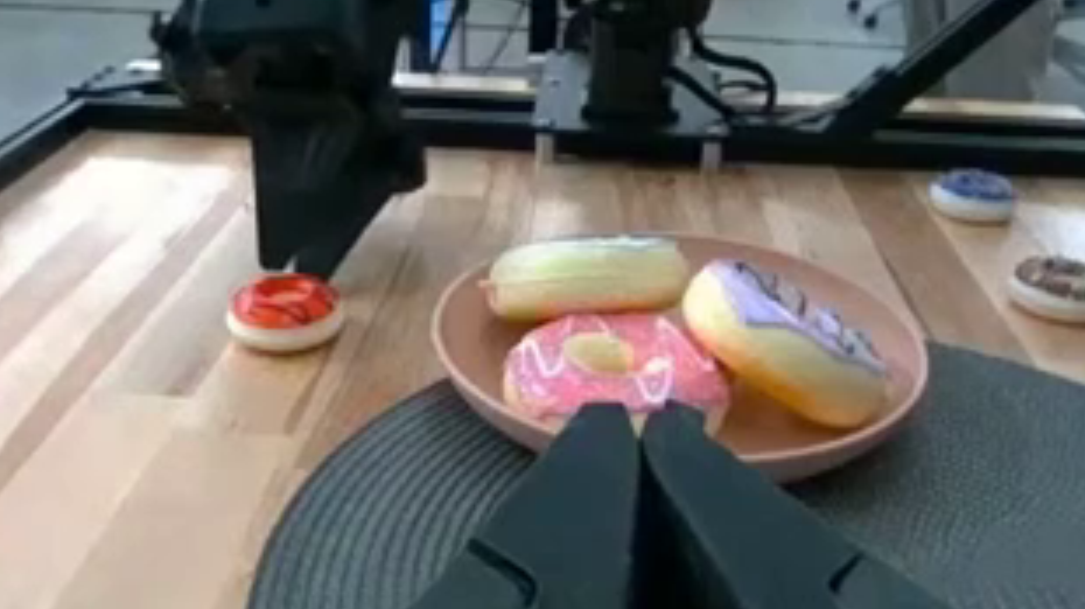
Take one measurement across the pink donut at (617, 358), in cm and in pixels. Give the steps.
Real size: about 7.6 cm
Edge pixels: (505, 365), (719, 370)
Apparent size = sqrt((719 - 505)^2 + (370 - 365)^2) = 214 px
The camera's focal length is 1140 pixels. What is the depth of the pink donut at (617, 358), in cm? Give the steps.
Depth = focal length * real size / apparent size = 1140 * 7.6 / 214 = 40.5 cm
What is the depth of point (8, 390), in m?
0.447
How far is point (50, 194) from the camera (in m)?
0.641
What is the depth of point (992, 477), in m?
0.403
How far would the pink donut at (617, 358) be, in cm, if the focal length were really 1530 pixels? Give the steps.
Depth = focal length * real size / apparent size = 1530 * 7.6 / 214 = 54.3 cm
